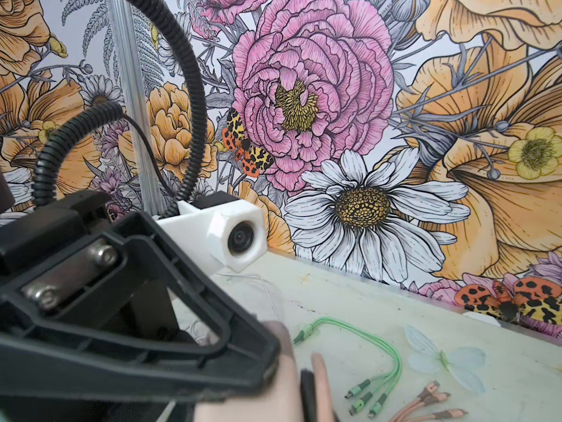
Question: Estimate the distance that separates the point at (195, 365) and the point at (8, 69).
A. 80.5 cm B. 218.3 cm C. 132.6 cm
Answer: A

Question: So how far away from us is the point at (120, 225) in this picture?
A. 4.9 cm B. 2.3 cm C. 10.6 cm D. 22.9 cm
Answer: C

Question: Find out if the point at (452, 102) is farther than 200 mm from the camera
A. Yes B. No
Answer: A

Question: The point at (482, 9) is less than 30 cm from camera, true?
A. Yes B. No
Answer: B

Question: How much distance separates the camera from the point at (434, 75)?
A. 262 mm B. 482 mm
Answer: B

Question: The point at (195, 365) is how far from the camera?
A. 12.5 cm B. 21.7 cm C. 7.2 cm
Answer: C

